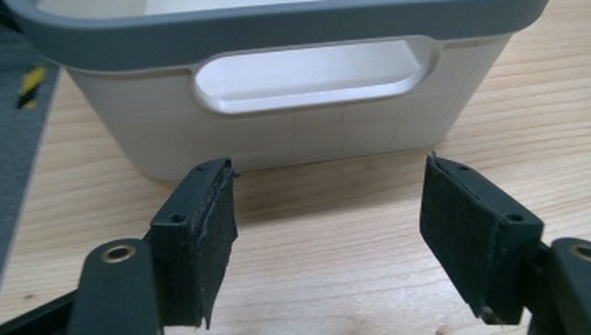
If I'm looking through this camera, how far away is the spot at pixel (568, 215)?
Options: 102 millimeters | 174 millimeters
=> 174 millimeters
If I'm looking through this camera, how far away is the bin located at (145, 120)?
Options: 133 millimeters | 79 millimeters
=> 133 millimeters
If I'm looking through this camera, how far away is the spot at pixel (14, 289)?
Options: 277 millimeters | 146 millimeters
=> 146 millimeters
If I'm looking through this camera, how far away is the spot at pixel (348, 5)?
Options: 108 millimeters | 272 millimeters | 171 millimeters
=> 108 millimeters
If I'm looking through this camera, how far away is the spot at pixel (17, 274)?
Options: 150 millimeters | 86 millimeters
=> 150 millimeters
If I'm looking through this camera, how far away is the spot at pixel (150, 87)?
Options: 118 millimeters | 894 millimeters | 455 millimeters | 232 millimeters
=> 118 millimeters
